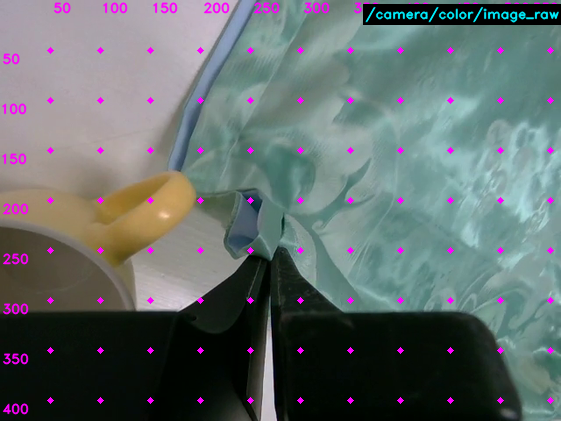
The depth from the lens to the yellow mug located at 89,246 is 4 in.
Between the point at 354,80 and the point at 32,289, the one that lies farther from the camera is the point at 354,80.
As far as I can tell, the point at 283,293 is 4 in from the camera.
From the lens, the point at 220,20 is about 8 in away.
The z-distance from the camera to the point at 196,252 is 8 in.
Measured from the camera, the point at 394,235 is 11 in away.
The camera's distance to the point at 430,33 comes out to 9 in.
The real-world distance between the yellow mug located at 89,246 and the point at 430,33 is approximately 10 in.
